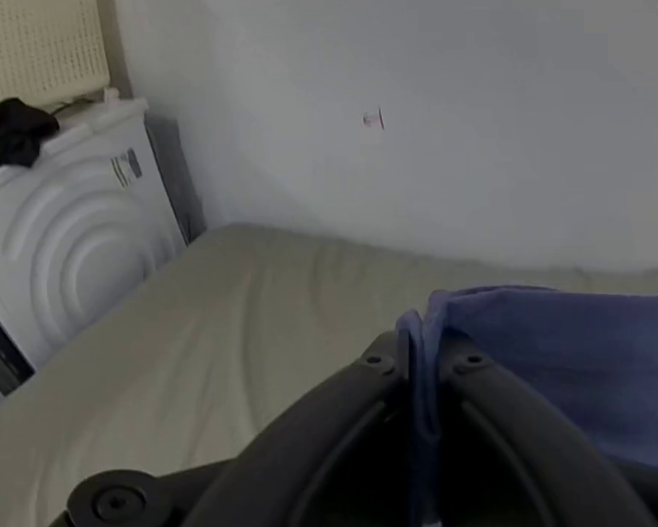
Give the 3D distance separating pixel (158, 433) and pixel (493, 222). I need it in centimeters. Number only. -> 71.7
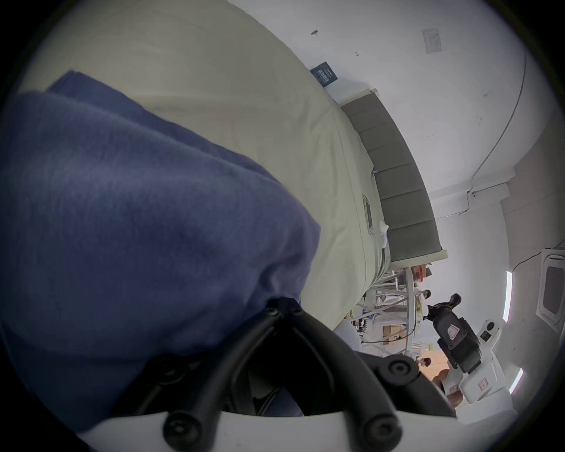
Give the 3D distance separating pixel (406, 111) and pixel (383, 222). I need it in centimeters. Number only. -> 130.8
